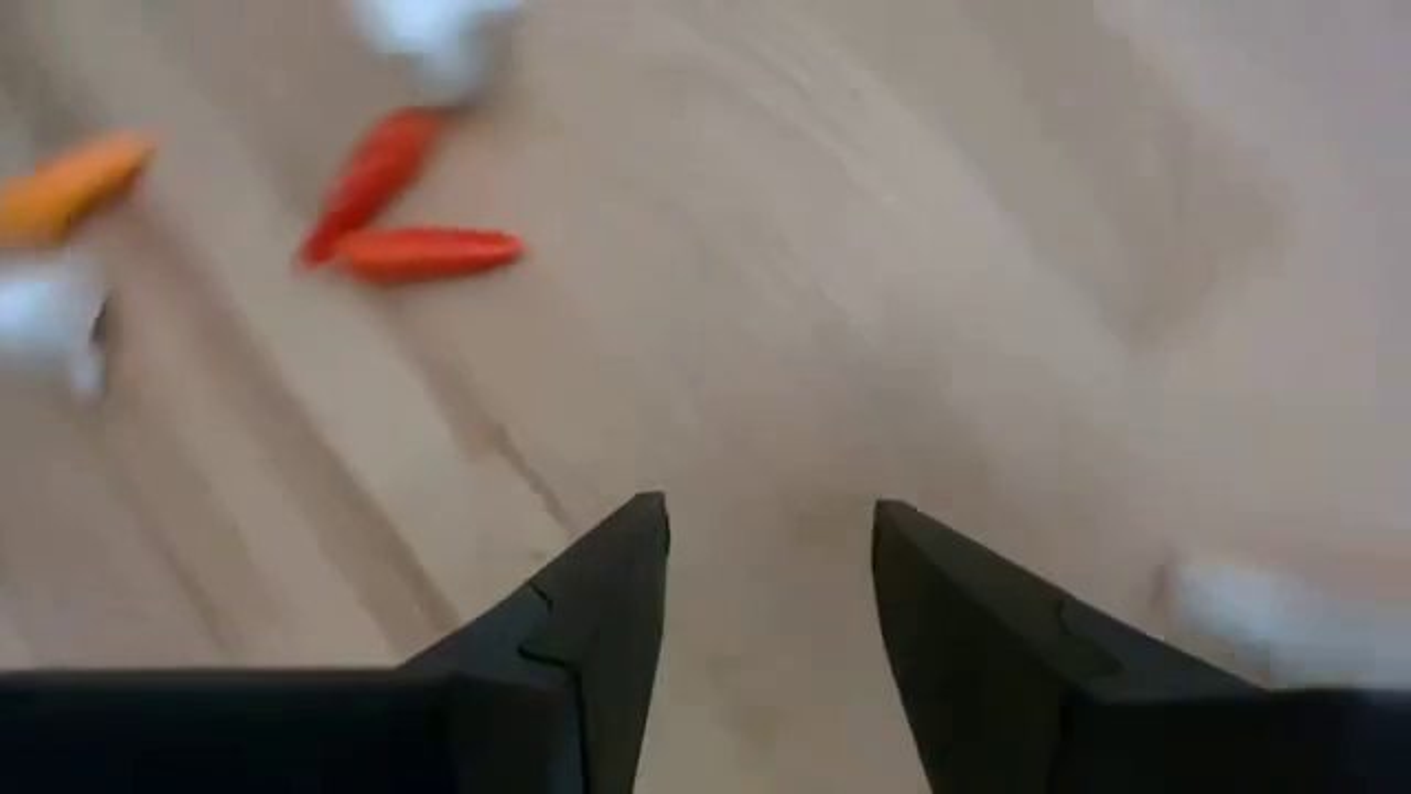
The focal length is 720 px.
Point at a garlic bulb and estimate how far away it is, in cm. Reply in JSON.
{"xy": [51, 285], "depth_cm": 23.0}
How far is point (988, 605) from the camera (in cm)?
7.2
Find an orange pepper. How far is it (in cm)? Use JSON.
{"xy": [51, 197], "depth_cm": 22.7}
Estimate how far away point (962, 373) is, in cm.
17.9
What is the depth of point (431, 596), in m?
0.212
